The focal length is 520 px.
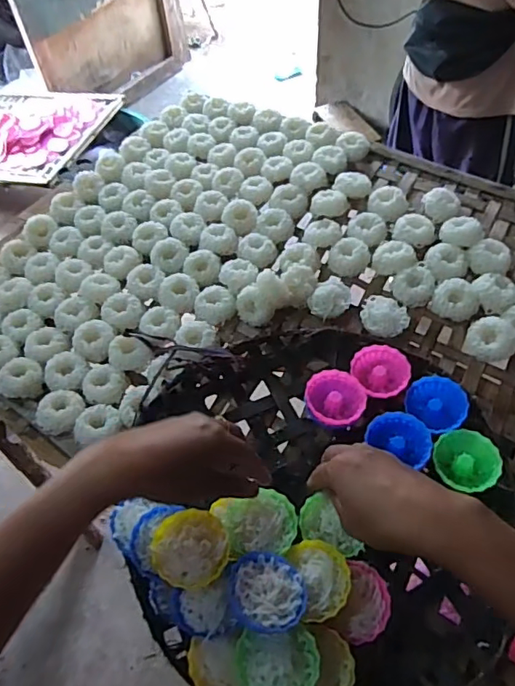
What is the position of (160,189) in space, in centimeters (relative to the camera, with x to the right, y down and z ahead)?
(-14.5, -22.9, 77.9)

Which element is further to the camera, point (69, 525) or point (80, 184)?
point (80, 184)

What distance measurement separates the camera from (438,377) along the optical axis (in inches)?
21.90

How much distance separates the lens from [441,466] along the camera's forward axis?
523 mm

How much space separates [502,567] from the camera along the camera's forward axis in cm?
33.5

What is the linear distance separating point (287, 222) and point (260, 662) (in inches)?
20.41

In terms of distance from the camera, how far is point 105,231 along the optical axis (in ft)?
2.448

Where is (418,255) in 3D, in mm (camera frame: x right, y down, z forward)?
(205, -111, 665)

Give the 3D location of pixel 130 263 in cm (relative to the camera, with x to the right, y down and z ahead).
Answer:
(-16.9, -10.6, 69.7)

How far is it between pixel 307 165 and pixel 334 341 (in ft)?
0.964

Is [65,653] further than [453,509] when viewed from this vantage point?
Yes

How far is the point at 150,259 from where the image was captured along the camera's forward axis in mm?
711

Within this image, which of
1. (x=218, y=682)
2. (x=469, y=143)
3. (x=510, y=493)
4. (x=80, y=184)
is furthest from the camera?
(x=469, y=143)

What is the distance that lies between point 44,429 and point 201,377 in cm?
17.9

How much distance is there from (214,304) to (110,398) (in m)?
0.167

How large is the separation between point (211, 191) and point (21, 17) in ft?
6.681

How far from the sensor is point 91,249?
28.29 inches

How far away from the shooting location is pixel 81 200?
78.8cm

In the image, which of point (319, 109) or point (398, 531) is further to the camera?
point (319, 109)

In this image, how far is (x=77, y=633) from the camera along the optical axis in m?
1.355

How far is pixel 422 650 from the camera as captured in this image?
44.0 cm

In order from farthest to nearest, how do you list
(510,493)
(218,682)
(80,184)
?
(80,184), (510,493), (218,682)

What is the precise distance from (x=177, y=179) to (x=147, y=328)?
279mm
